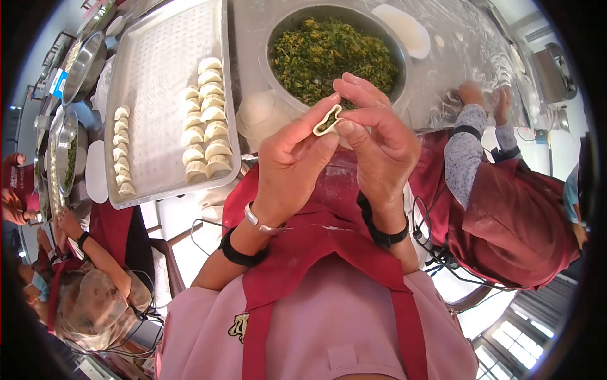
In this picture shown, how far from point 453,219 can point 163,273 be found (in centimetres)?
91.7

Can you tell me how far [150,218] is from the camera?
39.66 inches

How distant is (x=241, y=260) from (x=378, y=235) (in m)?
0.192

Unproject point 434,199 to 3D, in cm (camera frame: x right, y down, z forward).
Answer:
(35.9, 4.5, 41.9)

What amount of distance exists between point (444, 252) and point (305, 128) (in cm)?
54.2

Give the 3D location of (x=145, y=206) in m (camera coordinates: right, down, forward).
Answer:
(-1.040, 0.166, 1.013)

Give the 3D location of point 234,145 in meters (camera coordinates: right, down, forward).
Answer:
(-0.111, -0.064, 0.321)

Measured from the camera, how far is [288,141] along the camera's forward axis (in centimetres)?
17.7

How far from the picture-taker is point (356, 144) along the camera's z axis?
0.178 metres

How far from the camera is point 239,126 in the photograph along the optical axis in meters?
0.359

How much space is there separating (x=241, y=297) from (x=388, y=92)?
41.7 cm

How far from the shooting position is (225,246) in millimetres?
231

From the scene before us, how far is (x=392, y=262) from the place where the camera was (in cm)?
22.4

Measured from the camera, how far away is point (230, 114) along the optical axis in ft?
1.028

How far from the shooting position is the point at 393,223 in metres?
0.216

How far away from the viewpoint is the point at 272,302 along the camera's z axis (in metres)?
0.177
